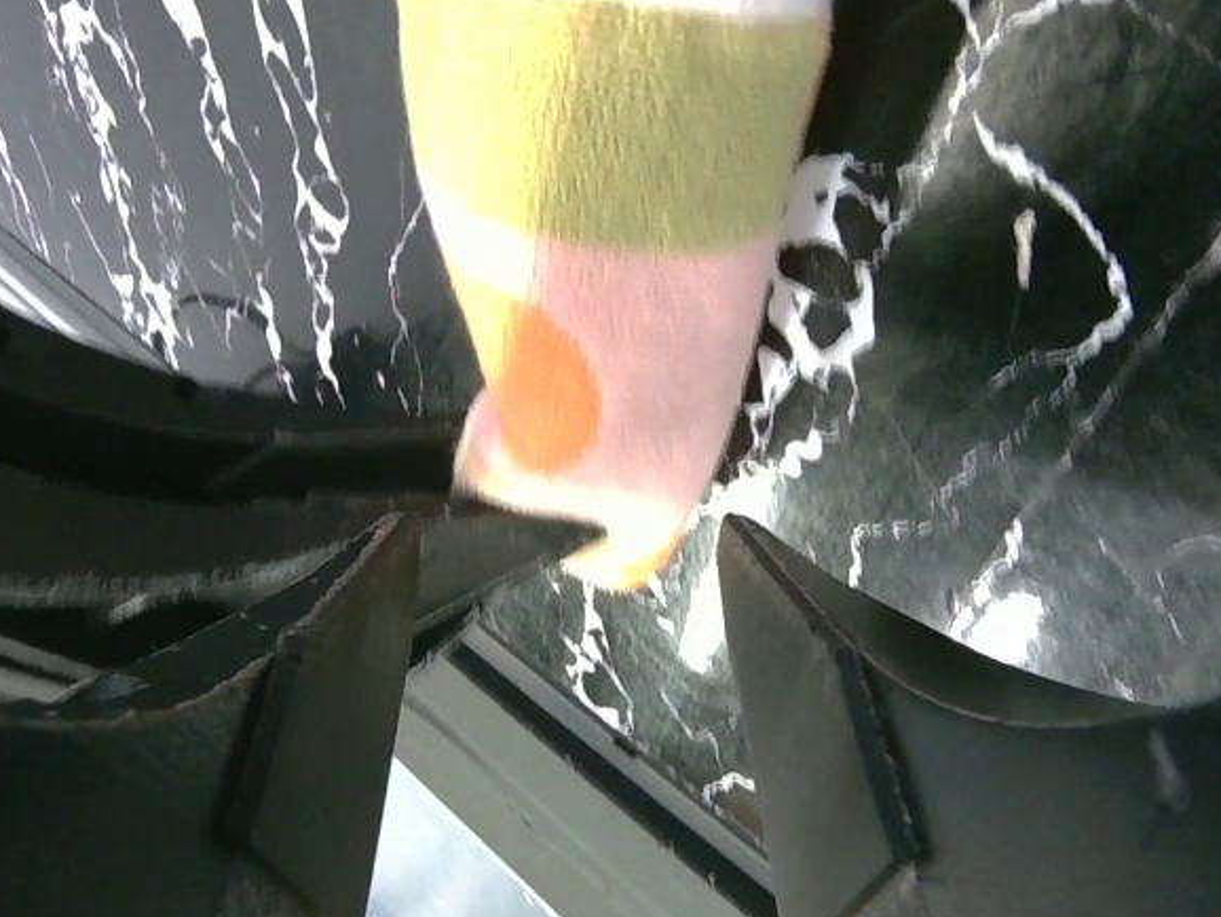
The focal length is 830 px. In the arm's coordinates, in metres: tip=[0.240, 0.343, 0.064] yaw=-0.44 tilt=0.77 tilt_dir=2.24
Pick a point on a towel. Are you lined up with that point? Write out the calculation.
Towel: pixel (613, 68)
Going straight down, the gripper lands at: (728, 416)
Error right in the image ≈ 0.011 m (measured parallel to the ground, though from here the point appears left of the landing spot)
Error up in the image ≈ 0.079 m
Image right, in the arm's axes = (cos(yaw), sin(yaw)) = (cos(-0.44), sin(-0.44)) = (0.905, -0.426)
Image up, in the arm's axes = (-sin(yaw), cos(yaw)) = (0.426, 0.905)
Move = error right × image right + error up × image up = 0.011 × (0.905, -0.426) + 0.079 × (0.426, 0.905) = (0.044, 0.067) m
Goal = tip + move = (0.240, 0.343) + (0.044, 0.067) = (0.284, 0.410) m
Length of the move = √(0.044² + 0.067²) = 0.080 m
Lined up (within 0.02 m)? 0.080 ≥ 0.02, so no
